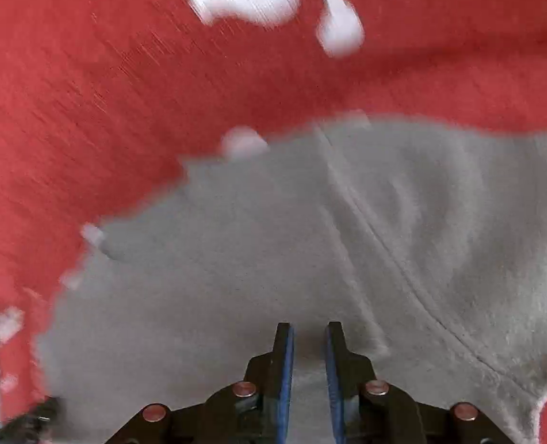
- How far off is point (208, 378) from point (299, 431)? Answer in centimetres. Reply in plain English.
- The Euclidean distance from point (299, 431) to point (208, 378) measures 5.8 centimeters.
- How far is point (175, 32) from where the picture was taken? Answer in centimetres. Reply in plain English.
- The distance from the camera to point (175, 32) is 13.5 centimeters.
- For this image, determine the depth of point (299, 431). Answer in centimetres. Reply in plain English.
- The distance from the camera to point (299, 431) is 10.9 centimeters.
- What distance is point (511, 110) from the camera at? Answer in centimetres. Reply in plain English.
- The distance from the camera to point (511, 110) is 13.2 centimeters.
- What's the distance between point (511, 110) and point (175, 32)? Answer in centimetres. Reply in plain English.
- From point (511, 110) to point (175, 32) it is 20.8 centimeters.
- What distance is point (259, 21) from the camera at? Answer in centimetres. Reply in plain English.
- The z-distance from the camera to point (259, 21) is 14.1 centimeters.
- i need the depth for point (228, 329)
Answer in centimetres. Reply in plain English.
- The image puts point (228, 329) at a depth of 15.0 centimeters.
